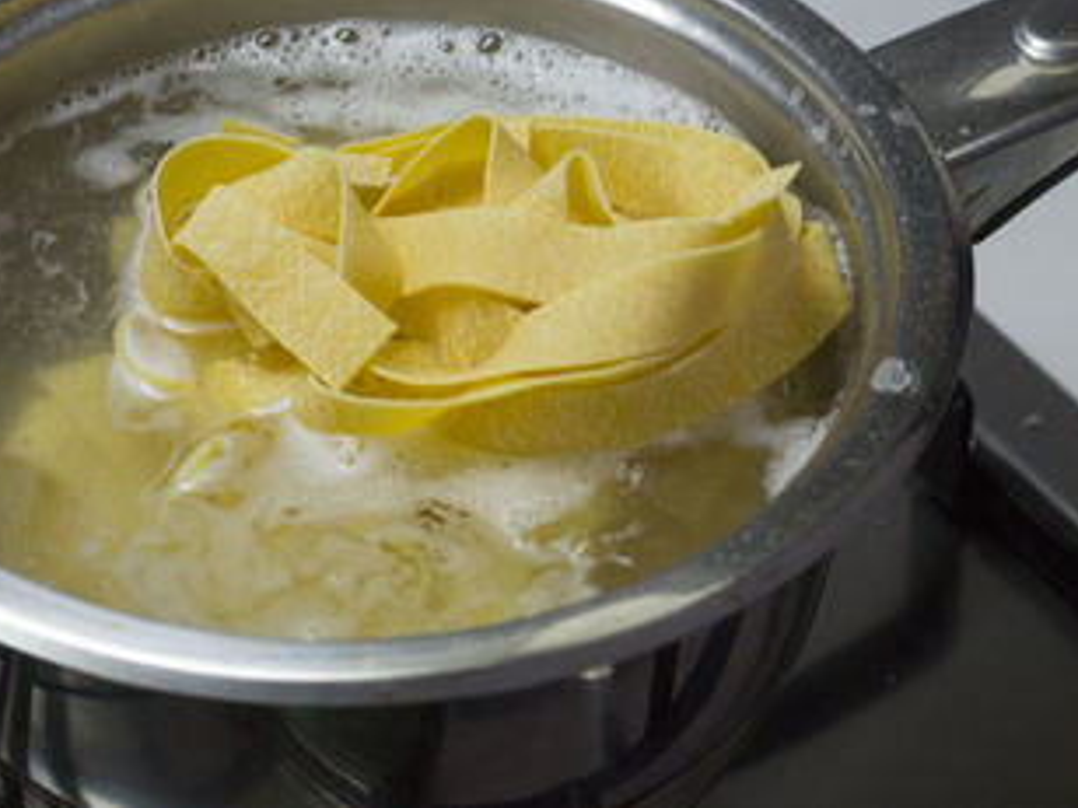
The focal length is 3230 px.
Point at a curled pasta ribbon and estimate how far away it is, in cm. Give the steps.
Pixel: (491, 278)
Edges: (141, 264), (841, 292)
Size in the image = √((841 − 141)² + (292 − 264)²) = 701 px
Physical size ≈ 10.4 cm
Depth = focal length × physical size / size in the image = 3230 × 10.4 / 701 = 47.9 cm
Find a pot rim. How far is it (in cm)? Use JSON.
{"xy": [358, 662], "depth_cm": 41.7}
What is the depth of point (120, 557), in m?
0.469
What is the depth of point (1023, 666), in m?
0.537
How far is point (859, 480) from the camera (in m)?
0.439
